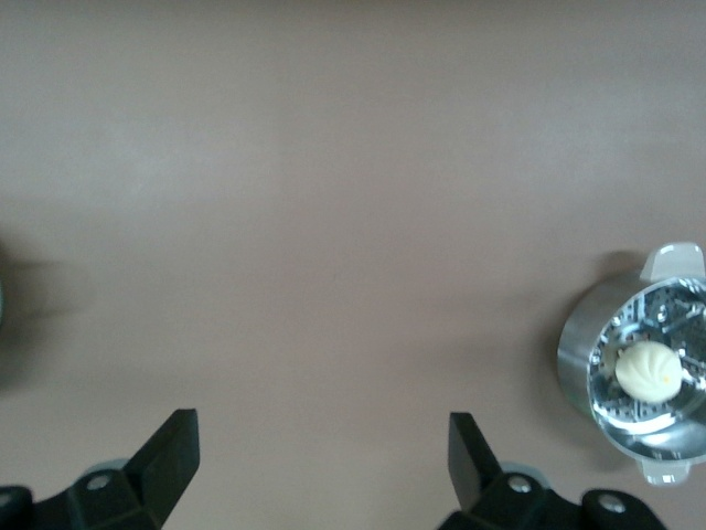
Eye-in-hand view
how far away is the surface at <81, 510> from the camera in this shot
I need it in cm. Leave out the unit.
9.5
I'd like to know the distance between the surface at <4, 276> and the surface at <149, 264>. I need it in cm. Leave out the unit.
18.8
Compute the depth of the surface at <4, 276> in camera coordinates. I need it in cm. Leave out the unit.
55.0
